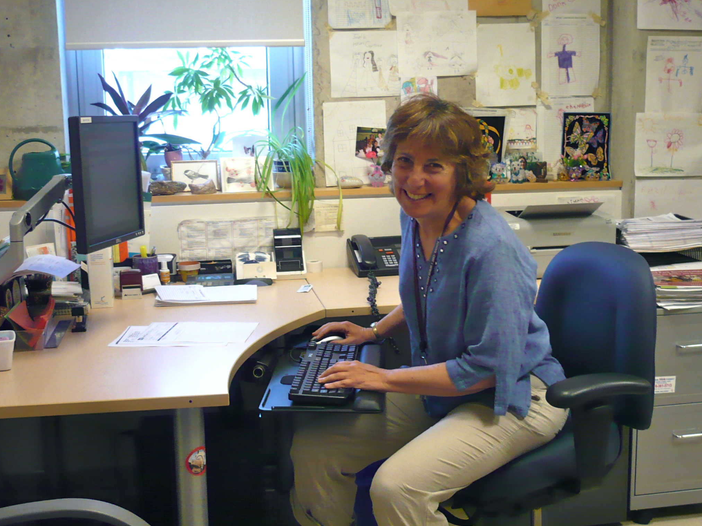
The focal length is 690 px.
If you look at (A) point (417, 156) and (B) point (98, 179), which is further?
(B) point (98, 179)

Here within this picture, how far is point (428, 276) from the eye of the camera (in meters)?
1.64

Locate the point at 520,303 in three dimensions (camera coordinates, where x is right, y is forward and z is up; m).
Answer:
(0.36, 1.47, -0.09)

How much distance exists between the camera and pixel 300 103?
3017 mm

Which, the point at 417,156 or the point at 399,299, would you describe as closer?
the point at 417,156

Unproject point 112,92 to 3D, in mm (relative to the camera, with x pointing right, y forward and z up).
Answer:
(-935, 2722, 670)

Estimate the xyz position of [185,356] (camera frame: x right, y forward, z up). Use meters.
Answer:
(-0.39, 1.64, -0.22)

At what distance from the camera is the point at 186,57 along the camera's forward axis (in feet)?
10.00

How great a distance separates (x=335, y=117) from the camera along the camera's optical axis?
9.22ft

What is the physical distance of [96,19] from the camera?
8.72ft

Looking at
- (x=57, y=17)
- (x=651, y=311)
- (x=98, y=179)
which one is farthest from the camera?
(x=57, y=17)

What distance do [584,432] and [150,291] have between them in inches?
60.3

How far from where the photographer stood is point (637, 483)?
227 cm

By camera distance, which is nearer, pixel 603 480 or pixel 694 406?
pixel 603 480

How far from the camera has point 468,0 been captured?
2817mm

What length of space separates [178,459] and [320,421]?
0.36 m

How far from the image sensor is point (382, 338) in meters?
1.94

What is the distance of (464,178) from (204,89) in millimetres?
1777

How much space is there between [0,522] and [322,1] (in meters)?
2.23

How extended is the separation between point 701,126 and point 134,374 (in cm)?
252

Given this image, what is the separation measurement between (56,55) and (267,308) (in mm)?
1357

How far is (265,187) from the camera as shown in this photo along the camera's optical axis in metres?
2.73

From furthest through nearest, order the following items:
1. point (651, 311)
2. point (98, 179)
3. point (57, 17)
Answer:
point (57, 17) > point (98, 179) > point (651, 311)
